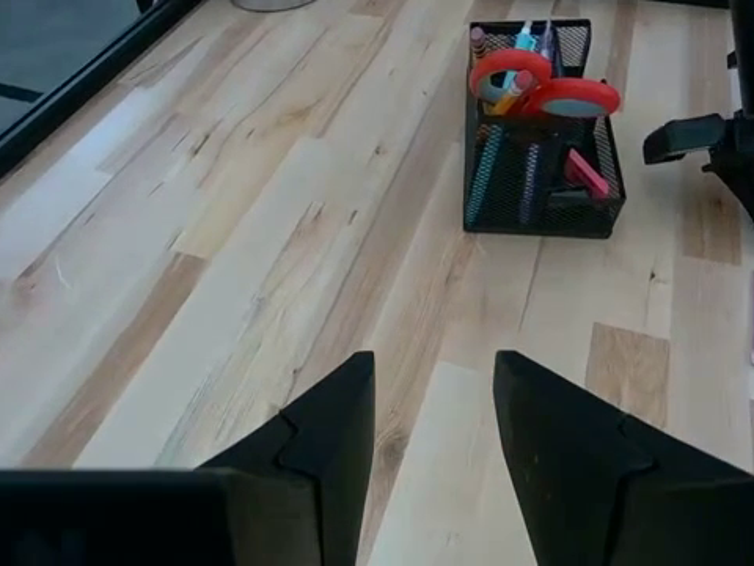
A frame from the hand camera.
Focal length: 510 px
**To aim at the pink eraser near (581, 173), where should the TCP go, across and up or down (mm)?**
117 mm right / 11 mm up

**How much approach distance remains between the fingertips and the organizer near (525, 202) (mm)?**
250 mm

**Question for the scene: gripper goes 150 mm ahead in its facing direction — is the pink eraser near (581, 173) still beyond it? Return a boolean.**
True

**Checking alignment with the organizer near (525, 202): does the arm go left or right?**
Right

